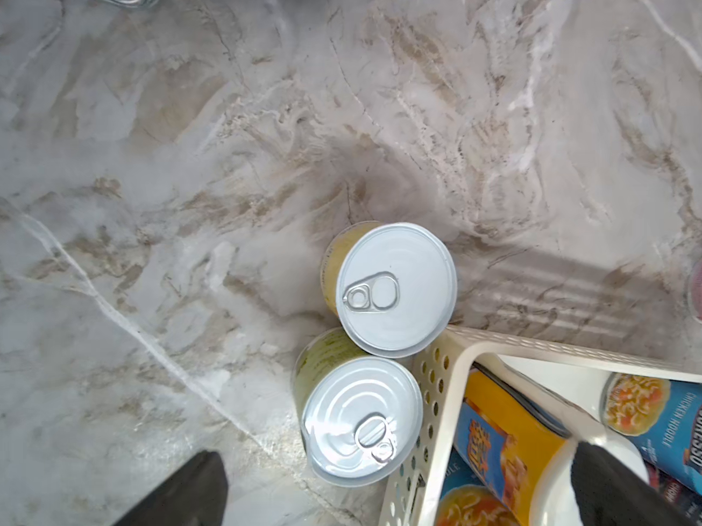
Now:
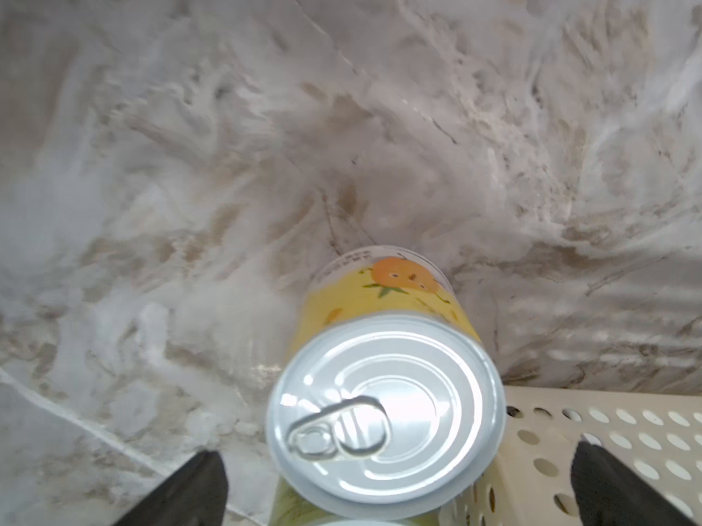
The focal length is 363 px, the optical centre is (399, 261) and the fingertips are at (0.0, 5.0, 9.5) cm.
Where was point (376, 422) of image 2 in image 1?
[392, 289]
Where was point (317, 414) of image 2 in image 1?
[362, 280]
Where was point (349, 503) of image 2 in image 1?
[371, 345]
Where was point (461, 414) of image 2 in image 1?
[435, 291]
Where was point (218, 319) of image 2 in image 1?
[267, 259]
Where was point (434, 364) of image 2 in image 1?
[423, 258]
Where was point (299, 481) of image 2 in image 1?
[347, 325]
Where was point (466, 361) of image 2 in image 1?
[438, 258]
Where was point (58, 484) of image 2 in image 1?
[97, 397]
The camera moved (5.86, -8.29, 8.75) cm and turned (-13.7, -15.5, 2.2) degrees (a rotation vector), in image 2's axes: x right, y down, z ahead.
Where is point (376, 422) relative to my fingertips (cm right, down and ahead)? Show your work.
Match in image 1: (392, 289)
Lens distortion: small
Corrected for the turn = (392, 289) rotated by (13.7, 15.5, -2.2) degrees = (493, 199)
Shift in y = 199 − 422 = -223 px
Pixels from centre = 199 − 261 = -62 px
Depth = (focal length × move down − pixels from centre × move ahead) ÷ shift = (363 × (-8.29) − (-62) × 8.75) ÷ (-223) = (-3009.27 − (-542.5)) ÷ (-223) = -2466.77 ÷ (-223) = 11.1 cm
Right of the camera ≈ -0.7 cm
Down from the camera ≈ 4.6 cm
From the fingertips = (right, down, depth) − fingertips = (-0.7, 4.6, 11.1) − (0.0, 5.0, 9.5) = (-0.7, -0.4, 1.6) cm
If I closed now, would that point be between the fingertips? no
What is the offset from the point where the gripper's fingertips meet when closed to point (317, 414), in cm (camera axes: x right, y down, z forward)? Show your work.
Match in image 1: (362, 280)
Lens distortion: small
Corrected for the turn = (362, 280) rotated by (13.7, 15.5, -2.2) degrees = (461, 191)
Shift in y = 191 − 414 = -223 px
Pixels from centre = 191 − 261 = -70 px
Depth = (focal length × move down − pixels from centre × move ahead) ÷ shift = (363 × (-8.29) − (-70) × 8.75) ÷ (-223) = (-3009.27 − (-612.5)) ÷ (-223) = -2396.77 ÷ (-223) = 10.7 cm
Right of the camera ≈ -2.4 cm
Down from the camera ≈ 4.2 cm
From the fingertips = (right, down, depth) − fingertips = (-2.4, 4.2, 10.7) − (0.0, 5.0, 9.5) = (-2.4, -0.8, 1.2) cm
If I closed now, would that point be between the fingertips? no
